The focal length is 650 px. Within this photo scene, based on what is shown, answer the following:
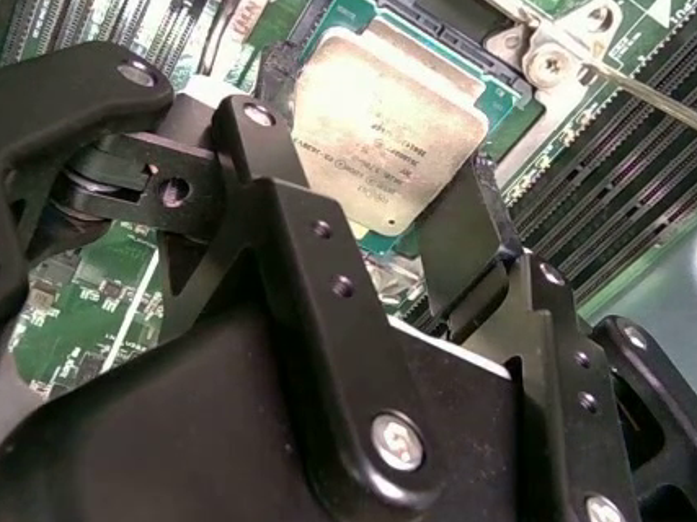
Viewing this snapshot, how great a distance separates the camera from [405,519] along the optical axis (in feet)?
0.211

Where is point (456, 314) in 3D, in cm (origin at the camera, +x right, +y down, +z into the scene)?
(2.2, 1.1, 13.4)

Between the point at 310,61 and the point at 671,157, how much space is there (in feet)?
0.303

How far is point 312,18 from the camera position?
0.438 ft

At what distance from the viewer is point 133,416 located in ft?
0.201

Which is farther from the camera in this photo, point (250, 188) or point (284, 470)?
point (250, 188)

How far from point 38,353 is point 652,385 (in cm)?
17.1

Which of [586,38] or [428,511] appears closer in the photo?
[428,511]

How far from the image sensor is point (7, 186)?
0.249 ft

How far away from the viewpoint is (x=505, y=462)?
3.32 inches

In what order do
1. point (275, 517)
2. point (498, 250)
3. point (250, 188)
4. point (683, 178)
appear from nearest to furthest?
point (275, 517) < point (250, 188) < point (498, 250) < point (683, 178)

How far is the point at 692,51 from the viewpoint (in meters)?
0.142

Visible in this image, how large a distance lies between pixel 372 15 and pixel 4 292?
9.4cm

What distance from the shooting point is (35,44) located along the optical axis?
0.133 metres

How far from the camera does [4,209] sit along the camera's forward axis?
2.76 inches

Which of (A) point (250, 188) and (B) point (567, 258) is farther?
(B) point (567, 258)

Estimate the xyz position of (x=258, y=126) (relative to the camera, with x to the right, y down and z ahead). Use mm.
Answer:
(-15, -23, 110)

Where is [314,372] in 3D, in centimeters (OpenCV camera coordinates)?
(-0.4, 1.2, 7.1)

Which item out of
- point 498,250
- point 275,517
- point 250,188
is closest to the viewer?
point 275,517

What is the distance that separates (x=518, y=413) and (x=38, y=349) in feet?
0.519

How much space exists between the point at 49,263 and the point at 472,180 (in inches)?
4.54

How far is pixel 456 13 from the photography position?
13.4cm
